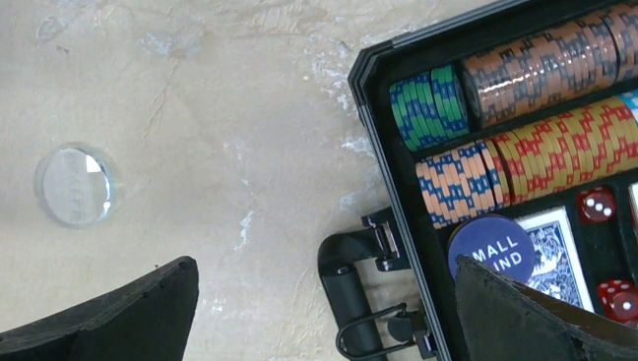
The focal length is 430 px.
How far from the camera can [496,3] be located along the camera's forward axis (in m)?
0.205

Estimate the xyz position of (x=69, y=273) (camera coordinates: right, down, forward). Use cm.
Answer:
(-18.4, 6.9, 31.6)

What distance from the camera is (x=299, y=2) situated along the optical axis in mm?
270

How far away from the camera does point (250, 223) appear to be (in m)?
0.290

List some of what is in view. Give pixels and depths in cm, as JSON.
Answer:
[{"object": "blue deck", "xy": [553, 253], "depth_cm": 23.4}]

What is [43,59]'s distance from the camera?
0.989 feet

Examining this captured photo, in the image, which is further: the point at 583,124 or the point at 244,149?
the point at 244,149

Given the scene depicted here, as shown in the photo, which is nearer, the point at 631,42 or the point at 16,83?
the point at 631,42

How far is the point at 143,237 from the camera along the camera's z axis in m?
0.304

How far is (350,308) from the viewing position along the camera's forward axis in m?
0.262

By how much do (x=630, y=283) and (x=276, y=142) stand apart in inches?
9.02

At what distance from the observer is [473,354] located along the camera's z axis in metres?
0.124

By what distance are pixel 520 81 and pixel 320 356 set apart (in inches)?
8.44

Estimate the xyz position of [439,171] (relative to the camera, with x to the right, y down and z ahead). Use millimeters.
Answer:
(64, -5, 225)

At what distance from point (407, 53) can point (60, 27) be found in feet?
0.779

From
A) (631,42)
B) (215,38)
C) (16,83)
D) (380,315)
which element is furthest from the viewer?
(16,83)

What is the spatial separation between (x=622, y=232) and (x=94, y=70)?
348 millimetres

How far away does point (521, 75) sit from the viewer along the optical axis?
21.1 centimetres
